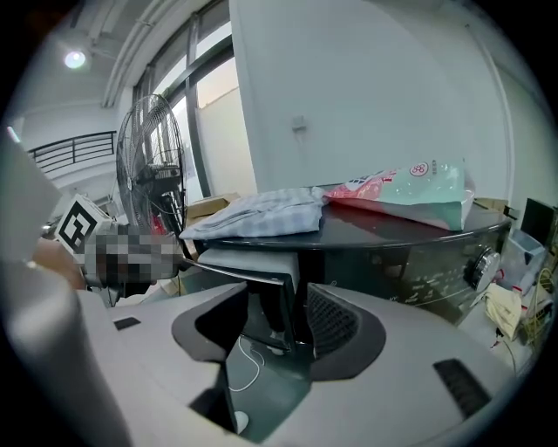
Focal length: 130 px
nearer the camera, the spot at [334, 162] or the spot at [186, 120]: the spot at [334, 162]
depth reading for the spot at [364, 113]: 0.56 m
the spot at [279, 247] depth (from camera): 0.15 m
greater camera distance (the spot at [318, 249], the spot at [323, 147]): the spot at [323, 147]
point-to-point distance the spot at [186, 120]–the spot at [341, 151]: 2.02 m
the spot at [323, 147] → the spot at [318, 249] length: 0.81 m
